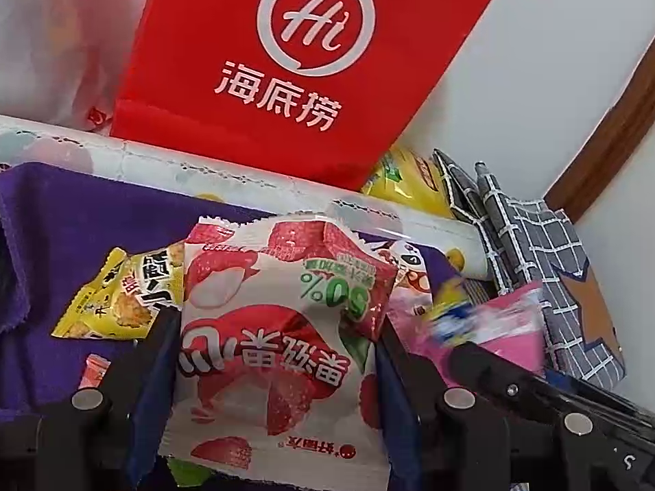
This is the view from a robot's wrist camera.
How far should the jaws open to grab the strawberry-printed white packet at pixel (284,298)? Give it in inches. Something like 1.9 in.
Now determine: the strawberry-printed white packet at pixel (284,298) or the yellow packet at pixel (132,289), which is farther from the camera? The yellow packet, by depth.
